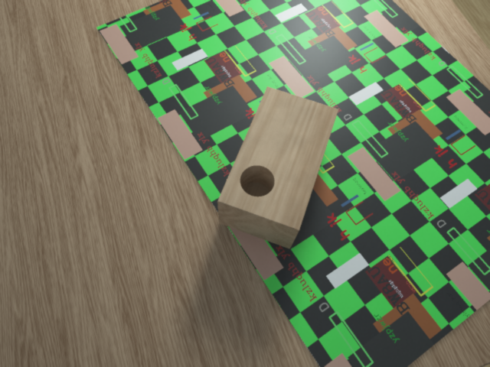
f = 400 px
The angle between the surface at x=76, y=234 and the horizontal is 0°.
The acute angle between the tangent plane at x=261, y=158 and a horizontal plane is 0°.
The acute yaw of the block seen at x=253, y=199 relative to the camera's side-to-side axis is 70°.
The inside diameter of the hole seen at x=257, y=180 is 3.7 centimeters.
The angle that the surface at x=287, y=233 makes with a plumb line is 0°.
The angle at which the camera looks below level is 65°.
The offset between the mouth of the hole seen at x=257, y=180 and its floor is 4.3 centimeters.
